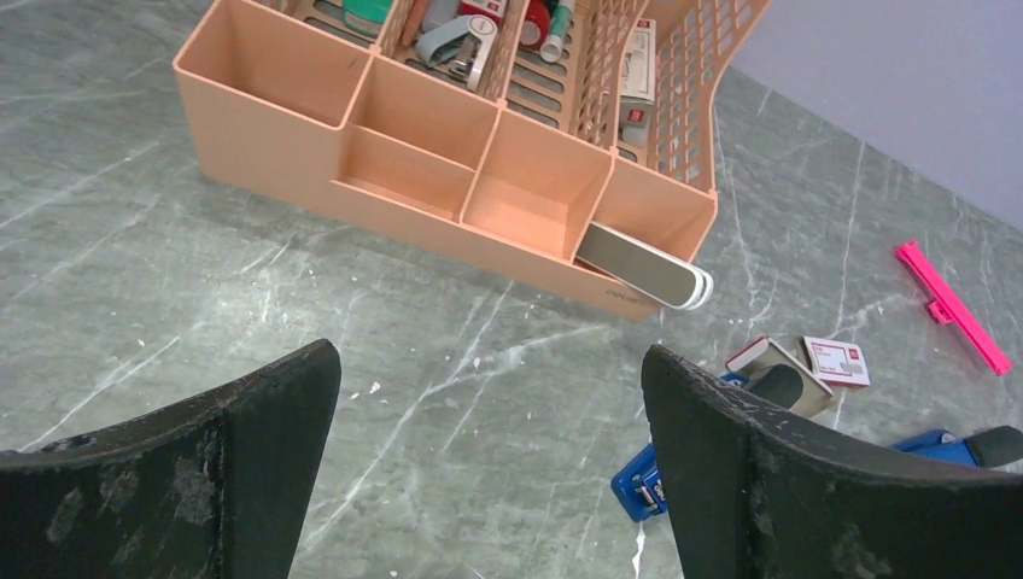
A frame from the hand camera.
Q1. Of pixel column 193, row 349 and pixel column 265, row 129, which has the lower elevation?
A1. pixel column 193, row 349

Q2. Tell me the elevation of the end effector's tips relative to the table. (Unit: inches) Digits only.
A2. 7.1

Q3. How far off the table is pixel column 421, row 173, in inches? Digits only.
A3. 1.9

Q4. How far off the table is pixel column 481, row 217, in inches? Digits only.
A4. 1.0

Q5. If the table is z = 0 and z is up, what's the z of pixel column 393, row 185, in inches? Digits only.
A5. 1.0

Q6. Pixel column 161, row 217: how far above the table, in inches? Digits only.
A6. 0.0

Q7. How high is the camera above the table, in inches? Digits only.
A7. 12.5

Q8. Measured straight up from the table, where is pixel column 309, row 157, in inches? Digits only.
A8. 2.3

